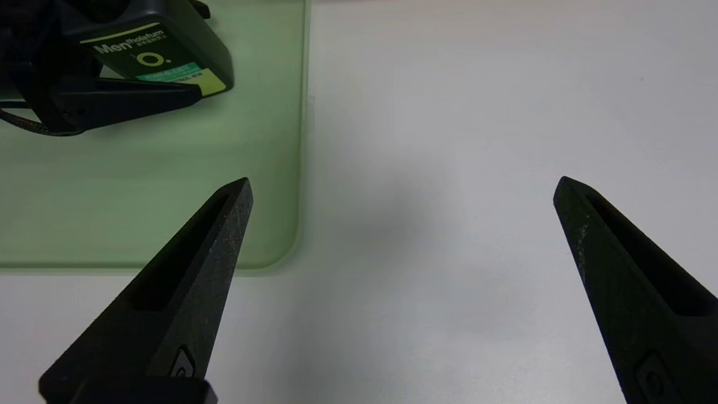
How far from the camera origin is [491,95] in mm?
299

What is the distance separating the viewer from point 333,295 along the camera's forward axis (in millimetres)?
287

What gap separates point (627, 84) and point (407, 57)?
16.4cm

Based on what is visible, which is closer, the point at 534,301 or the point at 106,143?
the point at 534,301

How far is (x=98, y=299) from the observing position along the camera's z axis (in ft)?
1.017

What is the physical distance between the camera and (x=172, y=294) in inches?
3.12

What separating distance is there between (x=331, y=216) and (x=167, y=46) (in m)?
0.153

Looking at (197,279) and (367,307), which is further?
(367,307)

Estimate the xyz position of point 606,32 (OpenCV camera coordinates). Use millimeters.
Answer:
(188, -129, 296)

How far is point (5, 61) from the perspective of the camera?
216mm

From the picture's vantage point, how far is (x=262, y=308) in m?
0.292

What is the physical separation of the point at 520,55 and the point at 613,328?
26.8cm

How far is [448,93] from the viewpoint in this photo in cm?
30.4

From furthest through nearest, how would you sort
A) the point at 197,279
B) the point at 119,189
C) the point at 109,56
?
the point at 119,189
the point at 109,56
the point at 197,279

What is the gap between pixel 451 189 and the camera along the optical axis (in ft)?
0.950

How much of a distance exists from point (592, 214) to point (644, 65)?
0.881 feet

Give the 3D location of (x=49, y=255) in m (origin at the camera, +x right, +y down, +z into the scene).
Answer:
(-0.248, 0.043, 0.321)

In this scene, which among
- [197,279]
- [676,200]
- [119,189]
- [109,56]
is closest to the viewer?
[197,279]

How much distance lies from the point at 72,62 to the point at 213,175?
0.112 m

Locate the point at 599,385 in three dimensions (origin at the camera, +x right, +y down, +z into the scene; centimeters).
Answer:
(15.7, 12.0, 25.2)

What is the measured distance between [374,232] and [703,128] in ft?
0.804

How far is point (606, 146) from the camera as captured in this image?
28.0 centimetres
